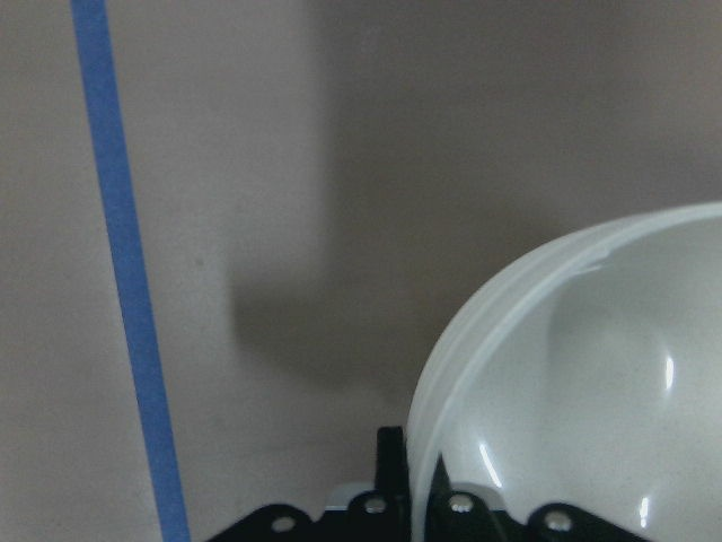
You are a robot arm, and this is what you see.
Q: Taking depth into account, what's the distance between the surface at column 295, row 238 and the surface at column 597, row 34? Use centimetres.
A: 12.6 centimetres
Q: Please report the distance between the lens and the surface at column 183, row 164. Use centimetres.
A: 17.2 centimetres
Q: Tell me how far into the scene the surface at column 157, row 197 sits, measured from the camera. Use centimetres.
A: 17.3 centimetres
